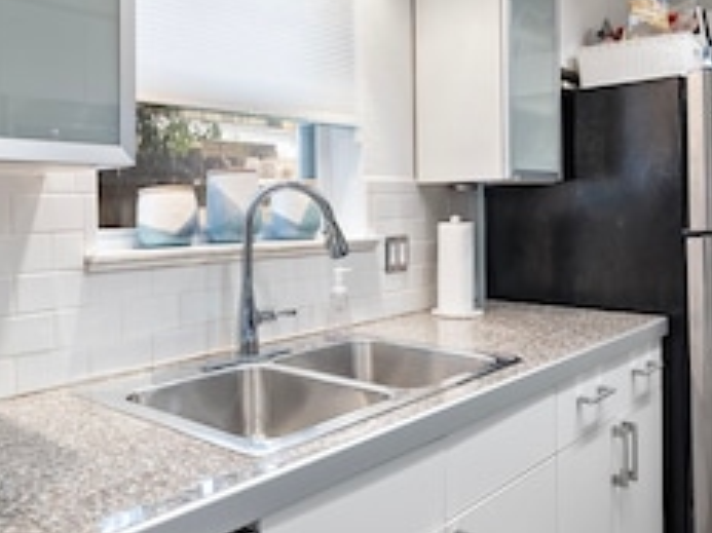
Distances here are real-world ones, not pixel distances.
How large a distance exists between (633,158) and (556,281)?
491mm

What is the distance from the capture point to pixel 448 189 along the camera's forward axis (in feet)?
8.86

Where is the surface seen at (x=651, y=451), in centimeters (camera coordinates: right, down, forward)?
(88, 54, 238)

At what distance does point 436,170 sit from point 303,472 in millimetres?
1536

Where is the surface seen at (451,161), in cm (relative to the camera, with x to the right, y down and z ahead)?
(30, -36, 241)

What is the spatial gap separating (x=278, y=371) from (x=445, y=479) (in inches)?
19.4

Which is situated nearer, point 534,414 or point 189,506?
point 189,506

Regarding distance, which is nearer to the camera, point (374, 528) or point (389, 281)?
point (374, 528)

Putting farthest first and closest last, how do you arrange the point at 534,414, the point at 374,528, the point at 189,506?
the point at 534,414
the point at 374,528
the point at 189,506

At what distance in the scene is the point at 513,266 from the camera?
2.75 meters

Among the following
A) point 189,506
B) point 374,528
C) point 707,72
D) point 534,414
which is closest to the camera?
point 189,506

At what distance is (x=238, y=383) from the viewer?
1.73 meters

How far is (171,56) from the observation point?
1764mm

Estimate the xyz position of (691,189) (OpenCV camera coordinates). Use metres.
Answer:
(1.01, -0.25, 2.32)

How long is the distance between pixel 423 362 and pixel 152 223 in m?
0.76

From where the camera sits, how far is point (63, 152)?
1.12 m

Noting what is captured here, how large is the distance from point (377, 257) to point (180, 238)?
0.74 m

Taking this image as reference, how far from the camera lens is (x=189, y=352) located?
176 centimetres

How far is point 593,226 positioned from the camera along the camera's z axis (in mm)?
2550

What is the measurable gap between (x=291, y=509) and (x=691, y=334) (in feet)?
5.58

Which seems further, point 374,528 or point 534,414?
point 534,414

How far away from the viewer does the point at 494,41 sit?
7.49 ft

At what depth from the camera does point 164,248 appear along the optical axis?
5.75 feet
